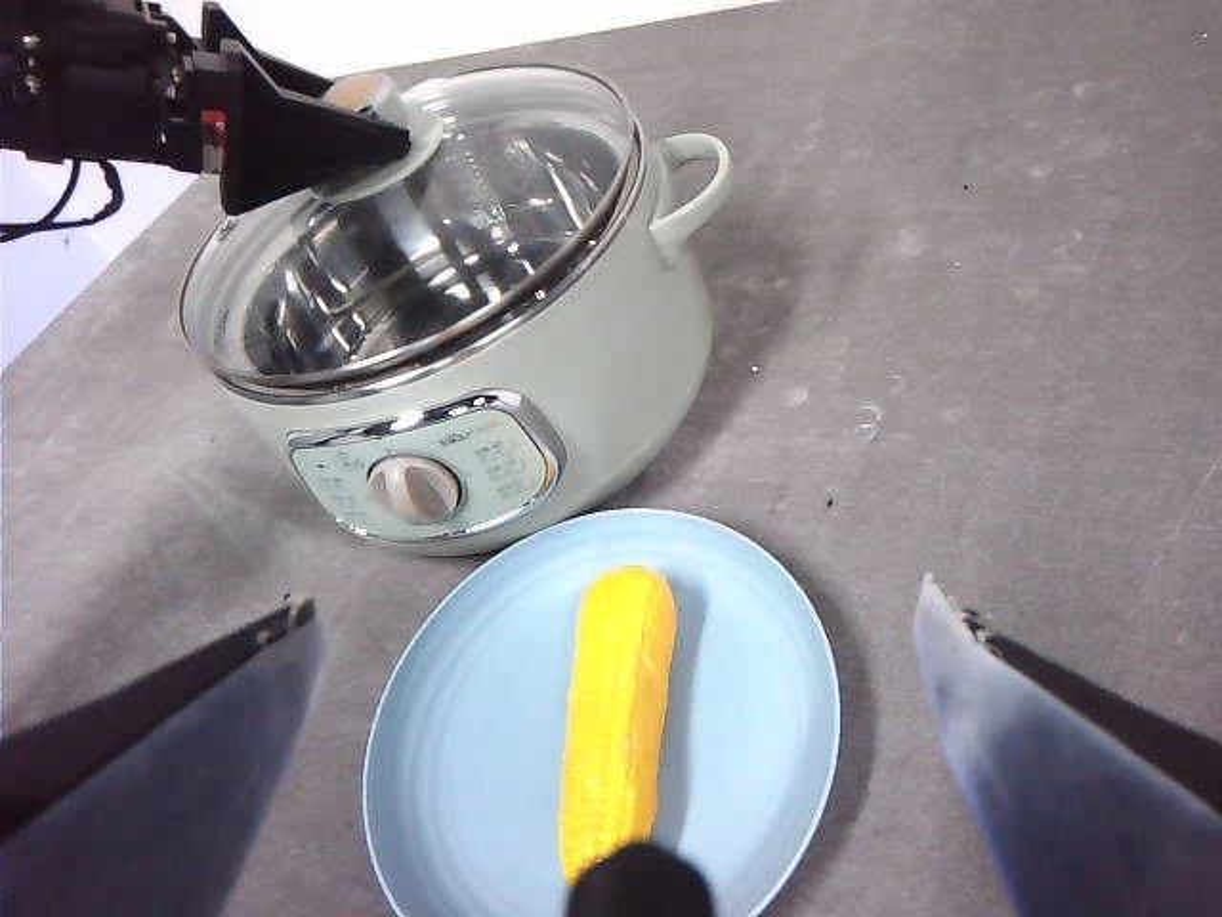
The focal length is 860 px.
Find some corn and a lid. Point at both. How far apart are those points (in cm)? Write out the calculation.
Corn: pixel (625, 621), depth ≈ 35.3 cm
Lid: pixel (316, 291), depth ≈ 49.0 cm
Offset across the image ≈ 23.9 cm
Depth offset = 49.0 - 35.3 = 13.7 cm
Straight-line distance = √(offset across the image² + depth offset²) = √(23.9² + 13.7²) = 27.5 cm
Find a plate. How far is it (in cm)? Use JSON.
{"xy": [464, 749], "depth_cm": 37.9}
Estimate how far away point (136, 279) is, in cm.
82.0
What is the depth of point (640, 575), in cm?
37.1
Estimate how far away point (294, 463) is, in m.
0.398
